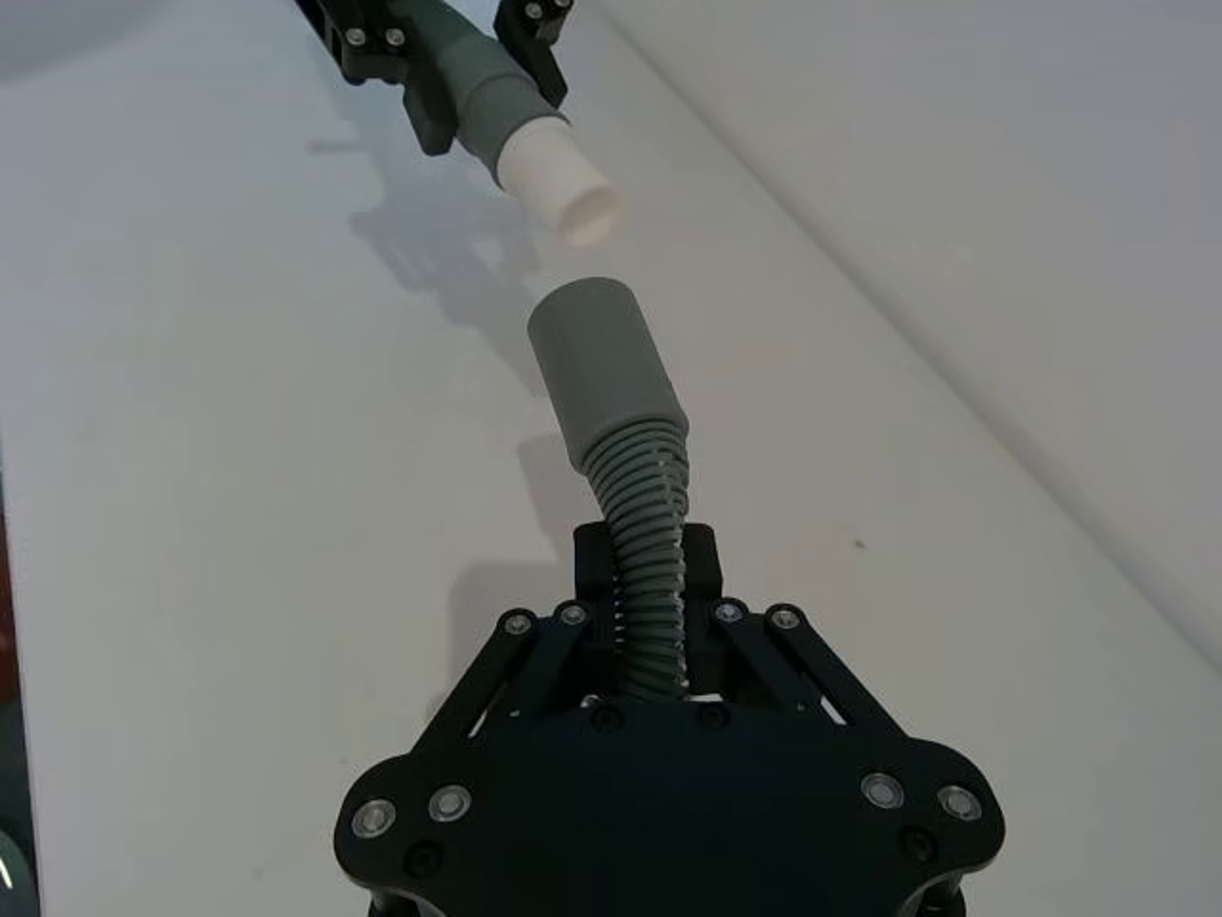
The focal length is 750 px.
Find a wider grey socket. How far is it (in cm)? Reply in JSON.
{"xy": [602, 373], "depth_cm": 17.3}
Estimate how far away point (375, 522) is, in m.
0.316
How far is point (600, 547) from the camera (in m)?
0.161
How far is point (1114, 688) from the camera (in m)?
0.364
